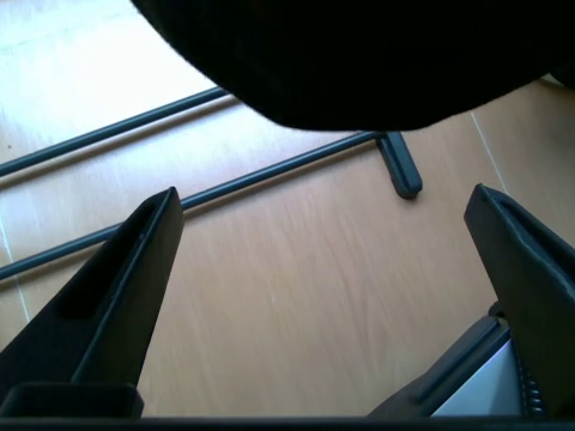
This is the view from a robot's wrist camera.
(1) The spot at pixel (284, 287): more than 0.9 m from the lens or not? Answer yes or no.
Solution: no
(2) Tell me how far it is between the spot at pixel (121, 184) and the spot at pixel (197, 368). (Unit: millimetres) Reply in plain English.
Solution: Measured in 3D, the distance from the spot at pixel (121, 184) to the spot at pixel (197, 368) is 326 mm.
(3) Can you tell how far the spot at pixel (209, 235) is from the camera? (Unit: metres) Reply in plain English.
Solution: Along the camera's viewing axis, the spot at pixel (209, 235) is 0.652 m out.
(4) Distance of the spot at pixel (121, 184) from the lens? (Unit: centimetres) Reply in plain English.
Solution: In this image, the depth of the spot at pixel (121, 184) is roughly 66.7 cm.
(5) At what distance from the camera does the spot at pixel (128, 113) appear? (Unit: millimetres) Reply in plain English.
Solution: The camera sees the spot at pixel (128, 113) at a depth of 684 mm.
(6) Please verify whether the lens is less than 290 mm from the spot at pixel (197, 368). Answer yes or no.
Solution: no
